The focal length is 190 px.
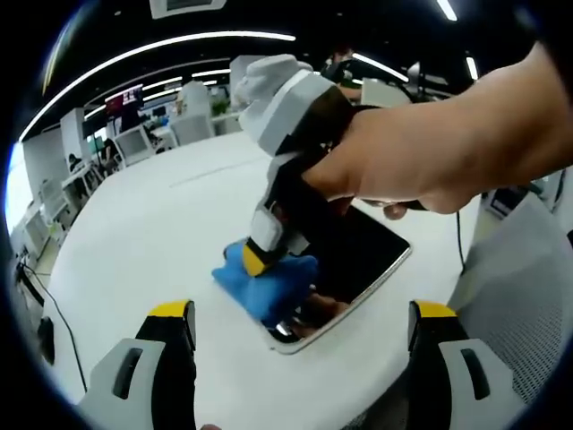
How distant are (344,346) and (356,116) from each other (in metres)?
0.186

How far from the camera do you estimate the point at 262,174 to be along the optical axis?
462 mm

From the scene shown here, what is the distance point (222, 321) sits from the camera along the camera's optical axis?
0.536 ft

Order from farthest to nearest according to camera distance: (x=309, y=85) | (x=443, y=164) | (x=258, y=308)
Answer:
(x=258, y=308) → (x=309, y=85) → (x=443, y=164)

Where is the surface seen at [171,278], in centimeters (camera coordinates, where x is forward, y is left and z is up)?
(20.1, 16.5, -7.6)

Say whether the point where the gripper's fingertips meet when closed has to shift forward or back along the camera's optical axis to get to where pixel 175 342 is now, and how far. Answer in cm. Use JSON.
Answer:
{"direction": "back", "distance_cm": 6.5}

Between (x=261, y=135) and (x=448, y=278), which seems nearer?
(x=261, y=135)

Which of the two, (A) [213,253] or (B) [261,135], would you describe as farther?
(A) [213,253]

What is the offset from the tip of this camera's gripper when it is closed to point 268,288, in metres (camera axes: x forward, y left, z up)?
(0.042, 0.025, -0.013)

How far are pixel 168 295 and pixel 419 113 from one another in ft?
0.934

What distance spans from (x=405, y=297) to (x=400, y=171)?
0.556ft

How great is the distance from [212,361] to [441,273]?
29.4cm

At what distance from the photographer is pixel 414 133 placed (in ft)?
0.233

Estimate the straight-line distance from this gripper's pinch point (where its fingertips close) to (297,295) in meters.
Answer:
0.056

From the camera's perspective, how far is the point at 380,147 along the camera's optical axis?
83 mm

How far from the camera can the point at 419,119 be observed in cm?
6.9

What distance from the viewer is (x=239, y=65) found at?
12.738ft

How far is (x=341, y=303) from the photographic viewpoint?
180 mm

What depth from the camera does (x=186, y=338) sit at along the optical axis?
0.069 metres

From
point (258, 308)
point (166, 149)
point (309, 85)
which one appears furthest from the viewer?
point (166, 149)

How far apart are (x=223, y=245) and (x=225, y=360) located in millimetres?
162

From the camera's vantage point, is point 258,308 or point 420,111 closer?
point 420,111

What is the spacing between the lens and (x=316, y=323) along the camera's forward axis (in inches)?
6.40

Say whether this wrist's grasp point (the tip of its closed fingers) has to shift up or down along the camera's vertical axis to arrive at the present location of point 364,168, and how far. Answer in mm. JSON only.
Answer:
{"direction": "up", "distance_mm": 76}

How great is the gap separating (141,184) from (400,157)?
2.322 feet

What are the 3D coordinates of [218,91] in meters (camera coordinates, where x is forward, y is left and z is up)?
(4.131, 2.241, 3.602)

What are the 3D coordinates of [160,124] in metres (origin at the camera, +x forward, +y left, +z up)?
(3.737, 3.775, 2.637)
